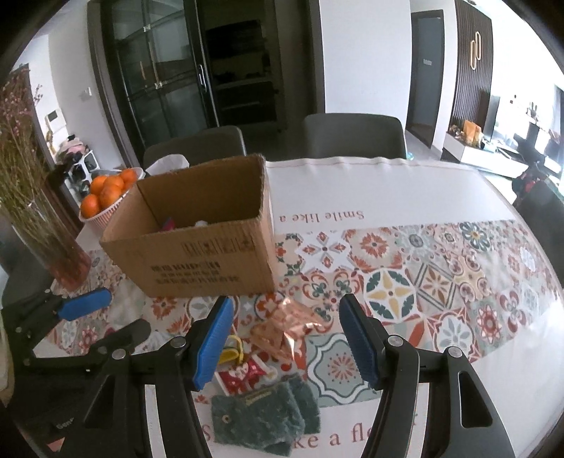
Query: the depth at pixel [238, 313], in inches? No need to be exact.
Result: Roughly 12 in.
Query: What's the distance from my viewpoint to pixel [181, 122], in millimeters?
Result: Roughly 1283 mm from the viewpoint.
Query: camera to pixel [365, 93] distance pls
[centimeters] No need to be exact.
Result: The depth is 108 cm.
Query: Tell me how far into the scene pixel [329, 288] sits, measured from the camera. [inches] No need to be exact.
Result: Estimated at 13 in.
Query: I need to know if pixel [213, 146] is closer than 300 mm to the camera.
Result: no
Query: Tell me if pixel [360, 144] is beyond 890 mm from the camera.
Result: no
